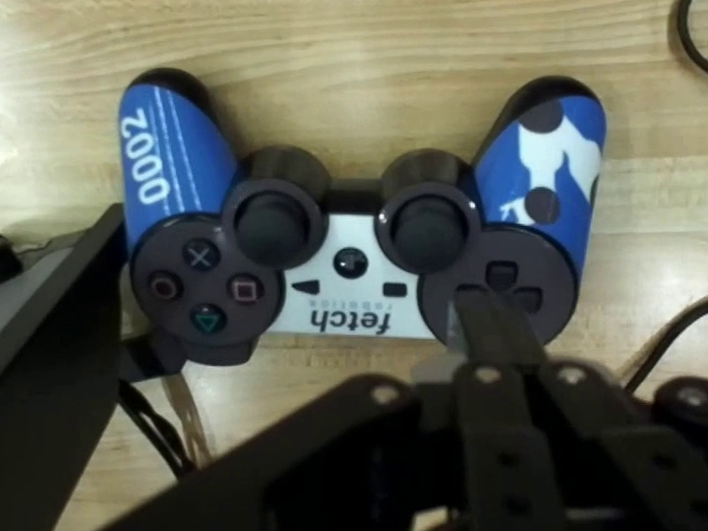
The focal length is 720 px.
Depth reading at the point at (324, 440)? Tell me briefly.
Estimated at 10.5 centimetres.

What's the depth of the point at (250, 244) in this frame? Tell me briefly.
I'd say 20.7 centimetres.

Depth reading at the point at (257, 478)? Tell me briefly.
It's roughly 9.7 centimetres from the lens.

